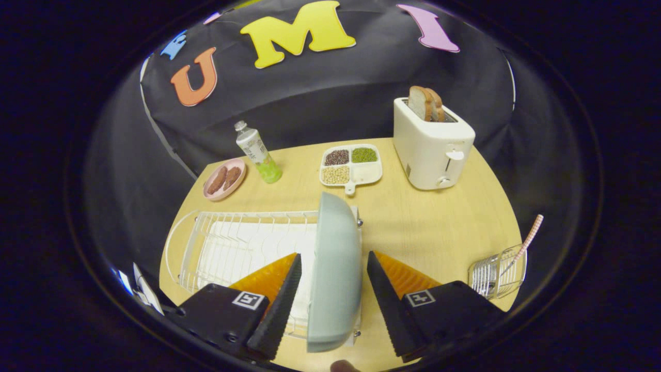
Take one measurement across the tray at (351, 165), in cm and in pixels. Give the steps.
Actual size: about 17.2 cm
Edge pixels: (319, 173), (381, 167)
Size in pixels = sqrt((381 - 319)^2 + (173 - 167)^2) = 62 px
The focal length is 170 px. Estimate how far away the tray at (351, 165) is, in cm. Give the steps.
Depth = focal length * actual size / size in pixels = 170 * 17.2 / 62 = 47.2 cm
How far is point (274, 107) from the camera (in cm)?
51.4
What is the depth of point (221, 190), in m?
0.48
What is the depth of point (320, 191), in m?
0.42
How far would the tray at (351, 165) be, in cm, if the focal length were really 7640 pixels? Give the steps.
Depth = focal length * actual size / size in pixels = 7640 * 17.2 / 62 = 2119.5 cm
